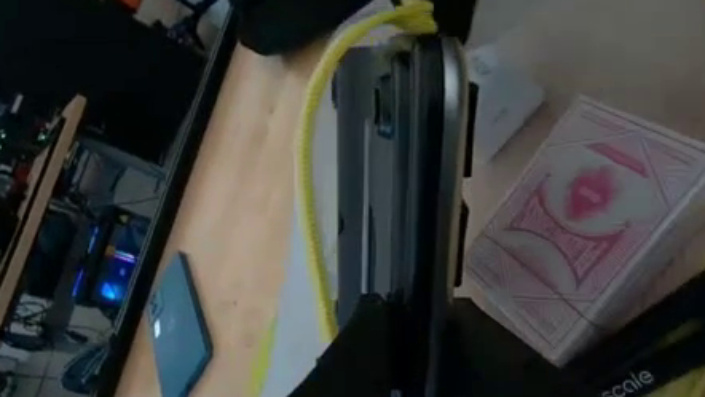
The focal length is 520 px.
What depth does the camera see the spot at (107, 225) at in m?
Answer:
Roughly 2.478 meters.
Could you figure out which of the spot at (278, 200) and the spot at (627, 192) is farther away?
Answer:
It would be the spot at (278, 200).
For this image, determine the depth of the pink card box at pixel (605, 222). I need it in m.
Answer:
I'd say 0.201 meters.
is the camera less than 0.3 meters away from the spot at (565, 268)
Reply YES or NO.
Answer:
YES.
